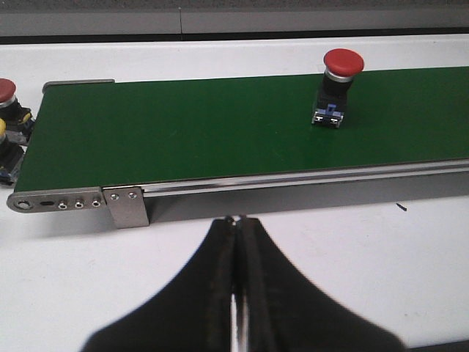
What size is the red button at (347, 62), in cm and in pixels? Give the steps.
Real size ≈ 3.6 cm
Edge pixels: (325, 62), (363, 62)
Size in pixels = 363 - 325 = 38 px
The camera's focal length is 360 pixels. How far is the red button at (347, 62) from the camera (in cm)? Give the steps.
Distance from the camera = focal length · real size / size in pixels = 360 · 3.6 / 38 = 34.1 cm
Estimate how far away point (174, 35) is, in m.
0.606
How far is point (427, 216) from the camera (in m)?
0.408
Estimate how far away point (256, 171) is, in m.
0.346
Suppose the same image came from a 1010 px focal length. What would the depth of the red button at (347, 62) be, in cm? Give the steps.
Distance from the camera = focal length · real size / size in pixels = 1010 · 3.6 / 38 = 95.7 cm
